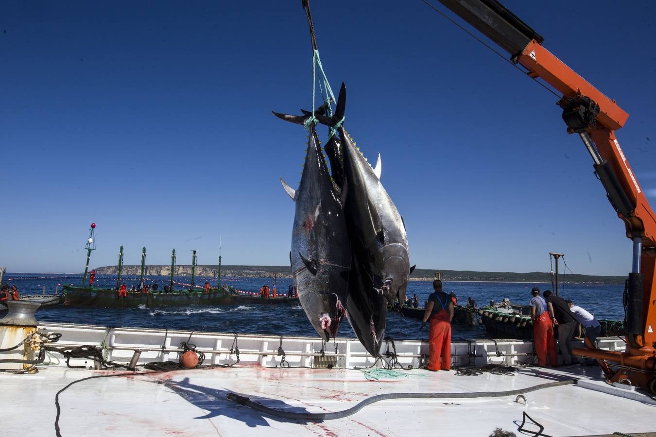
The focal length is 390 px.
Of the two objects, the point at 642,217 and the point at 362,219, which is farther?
the point at 642,217

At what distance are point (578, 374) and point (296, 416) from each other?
5.96m

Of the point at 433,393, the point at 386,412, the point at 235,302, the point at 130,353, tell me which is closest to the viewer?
the point at 386,412

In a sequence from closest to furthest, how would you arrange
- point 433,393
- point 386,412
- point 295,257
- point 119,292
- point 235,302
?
point 295,257
point 386,412
point 433,393
point 119,292
point 235,302

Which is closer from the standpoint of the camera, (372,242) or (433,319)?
(372,242)

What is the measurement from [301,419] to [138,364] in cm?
359

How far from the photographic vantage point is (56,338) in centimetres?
554

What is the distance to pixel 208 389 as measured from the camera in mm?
5027

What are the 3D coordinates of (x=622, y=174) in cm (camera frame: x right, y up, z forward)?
(456, 69, 603)

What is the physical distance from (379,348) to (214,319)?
26.3 m

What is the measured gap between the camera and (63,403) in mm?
3951

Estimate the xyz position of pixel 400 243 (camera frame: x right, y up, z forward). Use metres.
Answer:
(0.56, -0.20, 2.99)

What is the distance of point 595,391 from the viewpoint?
5.88 m

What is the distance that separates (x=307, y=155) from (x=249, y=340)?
4785mm

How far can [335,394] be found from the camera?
5.09 m

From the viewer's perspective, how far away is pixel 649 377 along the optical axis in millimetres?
5727

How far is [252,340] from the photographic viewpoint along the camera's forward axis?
700 cm

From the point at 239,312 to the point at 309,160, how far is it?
105ft

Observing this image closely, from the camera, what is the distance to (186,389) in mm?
4934

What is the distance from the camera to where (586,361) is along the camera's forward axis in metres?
8.06

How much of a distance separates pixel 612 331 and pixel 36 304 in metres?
18.9

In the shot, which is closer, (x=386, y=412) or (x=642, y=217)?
(x=386, y=412)

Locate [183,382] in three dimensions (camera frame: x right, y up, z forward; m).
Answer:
(-1.96, -2.23, 5.27)
